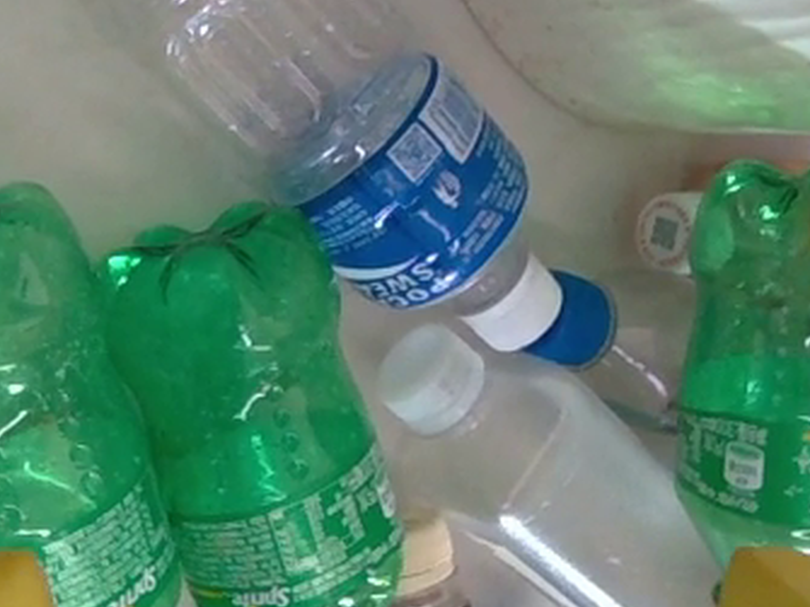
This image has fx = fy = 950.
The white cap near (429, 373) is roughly 32 millimeters across.
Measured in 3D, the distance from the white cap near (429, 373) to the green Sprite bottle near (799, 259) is 110 millimeters.
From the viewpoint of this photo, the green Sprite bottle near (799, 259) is 267 millimeters away.
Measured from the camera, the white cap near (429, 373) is 284 millimeters away.
